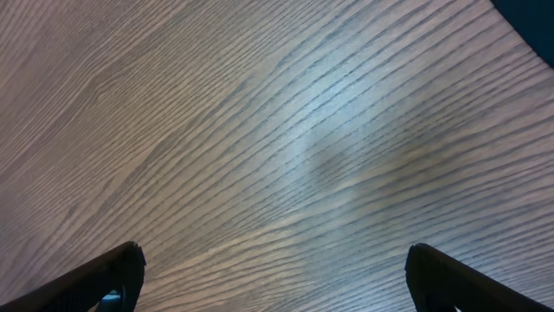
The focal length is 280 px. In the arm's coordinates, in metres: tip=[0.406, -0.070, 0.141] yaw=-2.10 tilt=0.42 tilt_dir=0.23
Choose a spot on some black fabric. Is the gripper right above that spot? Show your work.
Black fabric: at (533, 18)
Where the gripper would land: (327, 174)
Gap right in the image ≈ 0.129 m
Gap up in the image ≈ 0.110 m
Image right, in the arm's axes = (cos(yaw), sin(yaw)) = (cos(-2.10), sin(-2.10)) = (-0.505, -0.863)
Image up, in the arm's axes = (-sin(yaw), cos(yaw)) = (0.863, -0.505)
Move = gap right × image right + gap up × image up = 0.129 × (-0.505, -0.863) + 0.110 × (0.863, -0.505) = (0.030, -0.167) m
New position = tip + move = (0.406, -0.070) + (0.030, -0.167) = (0.436, -0.237) m
Distance to move = √(0.030² + (-0.167)²) = 0.170 m
Lined up (within 0.02 m)? 0.170 ≥ 0.02, so no
